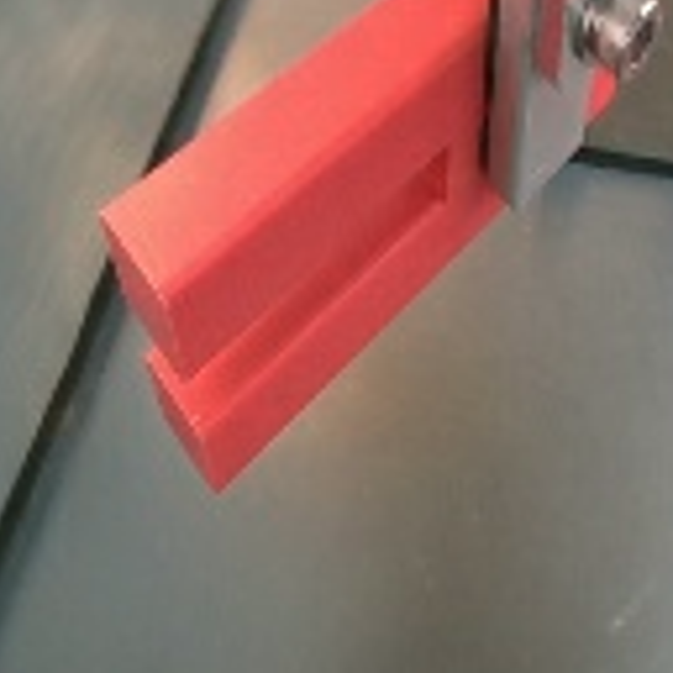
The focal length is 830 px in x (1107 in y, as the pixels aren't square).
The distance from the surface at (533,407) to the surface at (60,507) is 14.2 centimeters.
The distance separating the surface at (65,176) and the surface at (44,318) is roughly 3.7 centimeters.
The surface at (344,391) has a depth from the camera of 25.6 centimeters.
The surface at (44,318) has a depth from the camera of 26.5 centimeters.
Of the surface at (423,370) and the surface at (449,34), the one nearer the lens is the surface at (449,34).
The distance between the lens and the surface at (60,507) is 25.7 centimeters.
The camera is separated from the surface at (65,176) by 27.7 centimeters.
